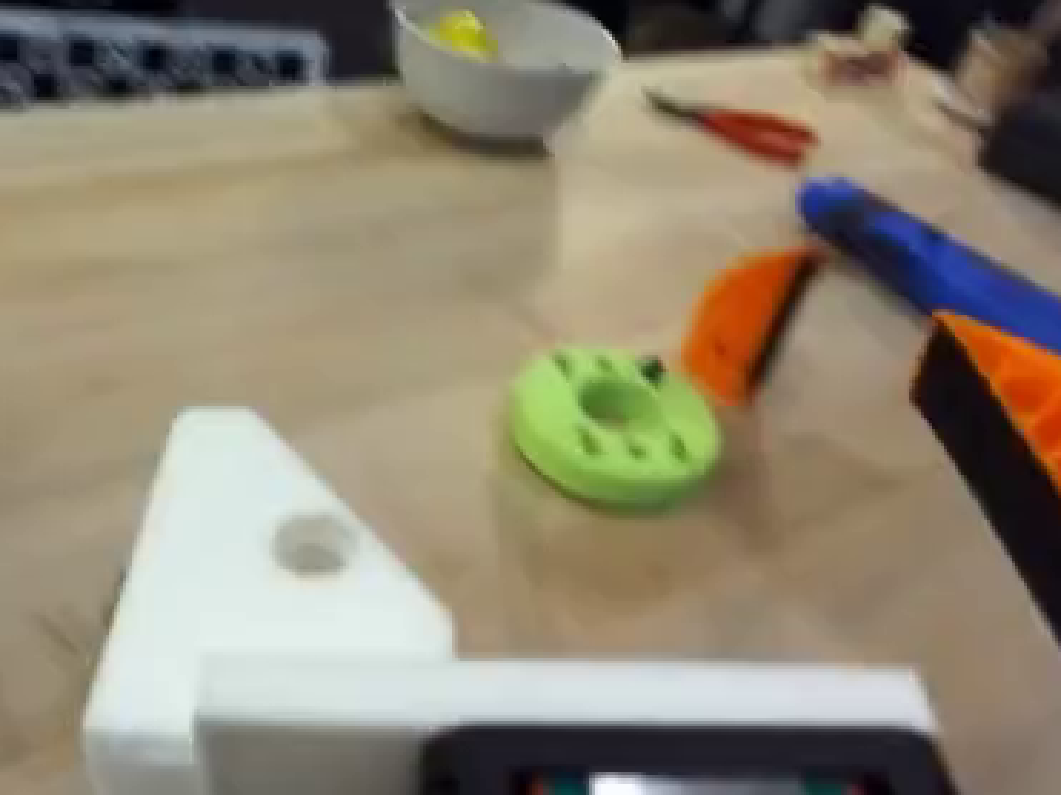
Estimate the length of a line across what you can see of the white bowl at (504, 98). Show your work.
Physical span ~ 12.8 cm
Edge pixels: (396, 47), (596, 81)
Apparent span = sqrt((596 - 396)**2 + (81 - 47)**2) = 203 px
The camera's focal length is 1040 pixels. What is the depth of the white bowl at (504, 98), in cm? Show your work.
Depth = focal length * physical span / apparent span = 1040 * 12.8 / 203 = 65.6 cm
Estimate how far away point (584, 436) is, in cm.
42.4
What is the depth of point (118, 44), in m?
1.567
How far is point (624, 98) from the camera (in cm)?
82.1
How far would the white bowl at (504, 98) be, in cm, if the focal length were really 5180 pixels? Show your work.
Depth = focal length * physical span / apparent span = 5180 * 12.8 / 203 = 326.6 cm
